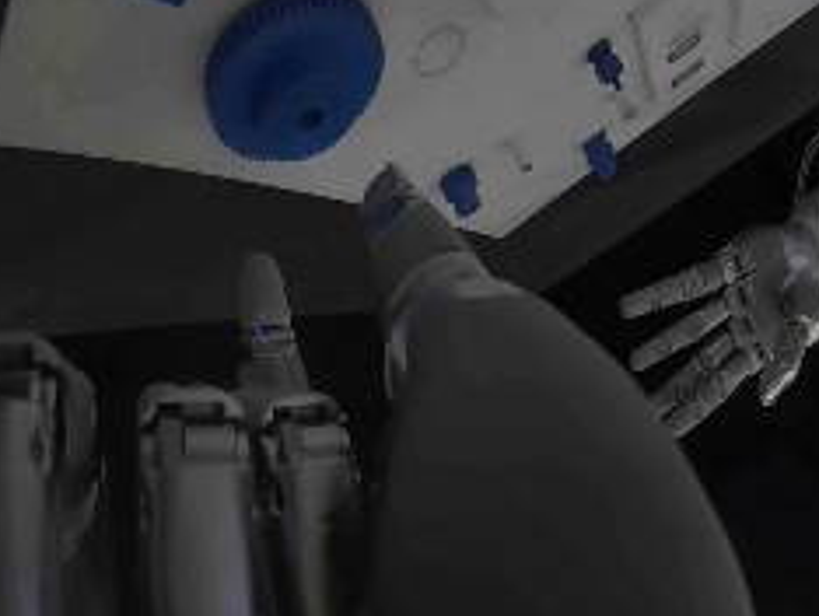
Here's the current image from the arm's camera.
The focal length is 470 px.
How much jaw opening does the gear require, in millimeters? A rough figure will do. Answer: About 57 mm across.
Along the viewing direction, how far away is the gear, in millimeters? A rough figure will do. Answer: I'd estimate 127 mm.
